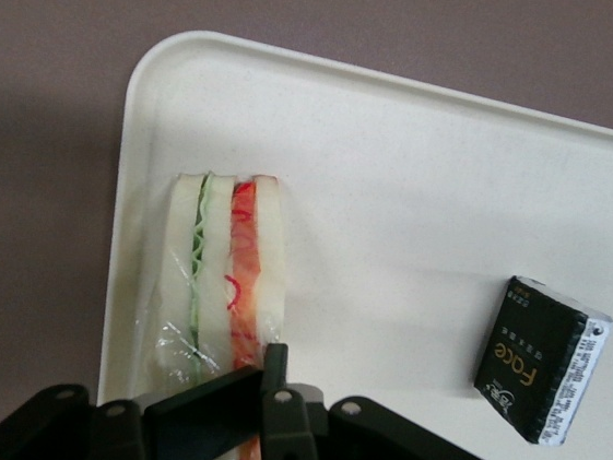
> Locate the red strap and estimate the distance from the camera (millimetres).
I don't see the red strap anywhere in the frame.
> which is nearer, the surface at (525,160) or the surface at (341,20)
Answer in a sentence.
Between the surface at (525,160) and the surface at (341,20), the one that comes first in depth is the surface at (341,20).
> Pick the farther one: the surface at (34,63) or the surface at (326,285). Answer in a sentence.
For the surface at (34,63) versus the surface at (326,285), the deeper object is the surface at (326,285).
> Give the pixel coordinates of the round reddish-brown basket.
I can't tell, because I don't see any round reddish-brown basket.
